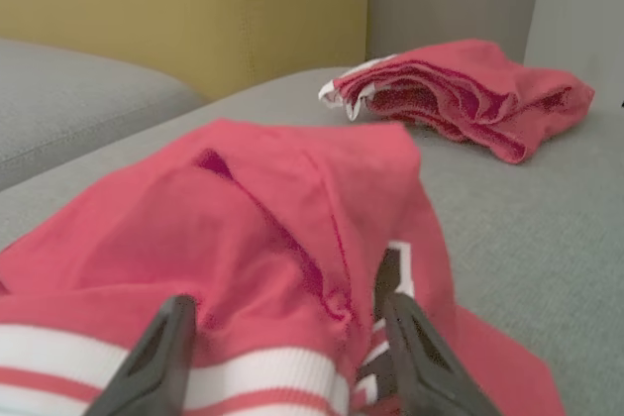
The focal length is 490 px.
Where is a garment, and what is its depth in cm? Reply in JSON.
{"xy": [451, 87], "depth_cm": 32.0}
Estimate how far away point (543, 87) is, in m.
0.35
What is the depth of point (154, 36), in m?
0.74
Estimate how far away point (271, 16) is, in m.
0.66
